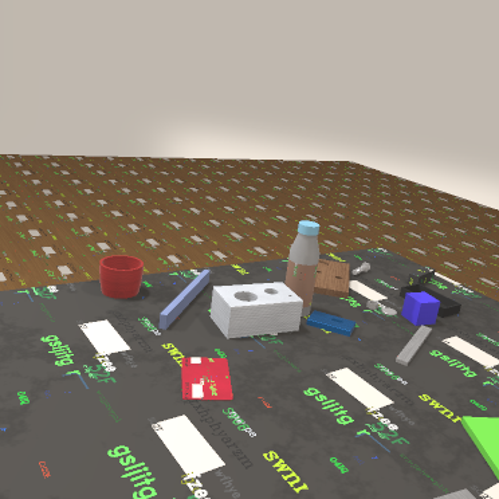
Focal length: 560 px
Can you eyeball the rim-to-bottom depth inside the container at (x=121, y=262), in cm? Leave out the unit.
4.2
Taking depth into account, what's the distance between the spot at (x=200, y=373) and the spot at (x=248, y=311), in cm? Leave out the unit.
11.9
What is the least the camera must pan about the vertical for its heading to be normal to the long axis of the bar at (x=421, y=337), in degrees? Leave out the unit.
58
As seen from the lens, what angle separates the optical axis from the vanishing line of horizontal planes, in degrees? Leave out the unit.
19
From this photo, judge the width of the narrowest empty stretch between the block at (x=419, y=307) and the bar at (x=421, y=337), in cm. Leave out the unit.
0.8
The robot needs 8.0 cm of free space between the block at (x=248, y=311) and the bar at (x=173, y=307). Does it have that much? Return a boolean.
False
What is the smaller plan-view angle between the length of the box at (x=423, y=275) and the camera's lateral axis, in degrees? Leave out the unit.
47
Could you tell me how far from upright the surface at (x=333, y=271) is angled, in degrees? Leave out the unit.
89
